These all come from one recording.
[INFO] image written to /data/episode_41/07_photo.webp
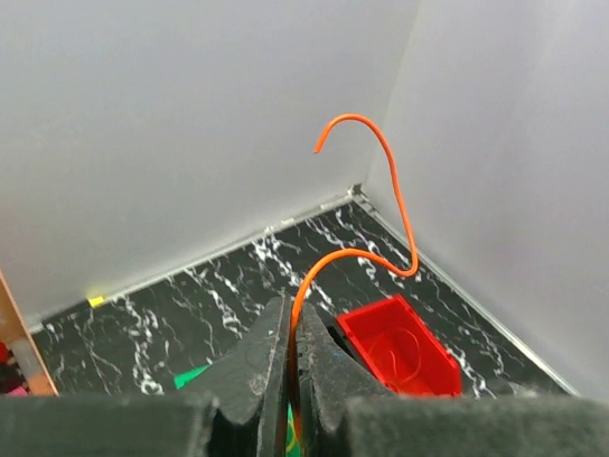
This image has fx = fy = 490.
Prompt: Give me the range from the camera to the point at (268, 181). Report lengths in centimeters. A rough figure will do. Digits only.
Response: 87

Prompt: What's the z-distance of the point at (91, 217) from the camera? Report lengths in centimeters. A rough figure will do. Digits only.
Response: 69

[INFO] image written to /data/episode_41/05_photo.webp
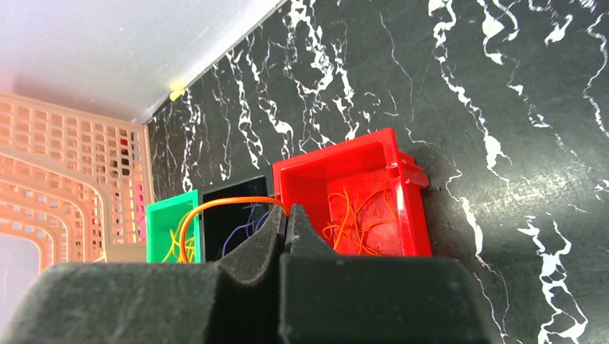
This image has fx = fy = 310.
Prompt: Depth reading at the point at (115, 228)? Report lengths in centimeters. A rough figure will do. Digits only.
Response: 51

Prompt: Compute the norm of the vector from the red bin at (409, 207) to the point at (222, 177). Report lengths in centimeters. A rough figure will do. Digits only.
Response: 31

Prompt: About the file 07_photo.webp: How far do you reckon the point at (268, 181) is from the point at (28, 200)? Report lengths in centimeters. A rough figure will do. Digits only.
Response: 39

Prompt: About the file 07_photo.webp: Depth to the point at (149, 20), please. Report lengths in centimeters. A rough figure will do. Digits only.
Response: 57

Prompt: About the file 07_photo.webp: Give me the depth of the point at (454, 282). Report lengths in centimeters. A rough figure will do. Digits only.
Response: 90

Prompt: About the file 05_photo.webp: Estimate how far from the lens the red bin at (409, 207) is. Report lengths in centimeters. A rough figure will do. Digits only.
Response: 22

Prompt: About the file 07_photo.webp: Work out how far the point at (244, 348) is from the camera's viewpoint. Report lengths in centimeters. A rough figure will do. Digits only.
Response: 10

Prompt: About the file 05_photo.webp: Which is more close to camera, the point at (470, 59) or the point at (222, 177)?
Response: point at (470, 59)

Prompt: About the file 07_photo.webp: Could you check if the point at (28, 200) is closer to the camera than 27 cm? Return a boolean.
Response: False

